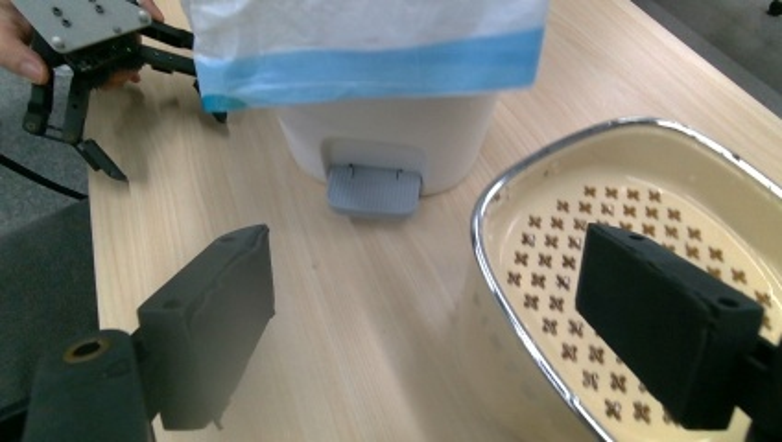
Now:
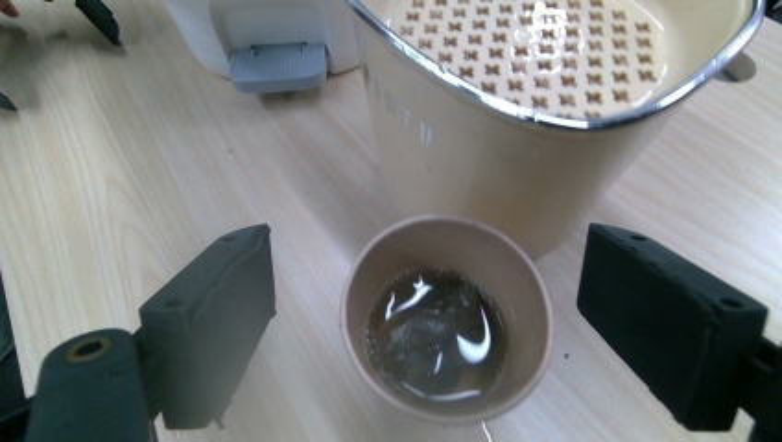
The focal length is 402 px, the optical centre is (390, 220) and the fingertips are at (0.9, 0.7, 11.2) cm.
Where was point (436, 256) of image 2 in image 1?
out of view
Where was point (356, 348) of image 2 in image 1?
out of view
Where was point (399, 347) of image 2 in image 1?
out of view
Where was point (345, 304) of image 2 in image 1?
out of view
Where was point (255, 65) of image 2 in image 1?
[351, 189]
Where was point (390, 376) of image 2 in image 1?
out of view
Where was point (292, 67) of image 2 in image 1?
[386, 197]
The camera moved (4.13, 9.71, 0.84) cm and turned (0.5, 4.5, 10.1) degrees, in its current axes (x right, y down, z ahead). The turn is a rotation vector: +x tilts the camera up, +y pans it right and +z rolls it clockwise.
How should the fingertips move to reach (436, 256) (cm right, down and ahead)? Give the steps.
In image 1: out of view, so can't triangulate
Depth by eye: about 18.0 cm
Right of the camera = (x - centre x) * depth / focal length = (436 - 390) * 18.0 / 402 = 2.1 cm
Down from the camera = (y - centre y) * depth / focal length = (256 - 220) * 18.0 / 402 = 1.6 cm
Offset = (right, down, depth) - fingertips = (2.1, 1.6, 18.0) - (0.9, 0.7, 11.2) = (1.2, 0.9, 6.8) cm
Between the fingers? no
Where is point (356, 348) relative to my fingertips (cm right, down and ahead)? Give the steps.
In image 1: out of view, so can't triangulate
Depth by eye: about 14.3 cm
Right of the camera = (x - centre x) * depth / focal length = (356 - 390) * 14.3 / 402 = -1.2 cm
Down from the camera = (y - centre y) * depth / focal length = (348 - 220) * 14.3 / 402 = 4.6 cm
Offset = (right, down, depth) - fingertips = (-1.2, 4.6, 14.3) - (0.9, 0.7, 11.2) = (-2.1, 3.9, 3.1) cm
Between the fingers? no
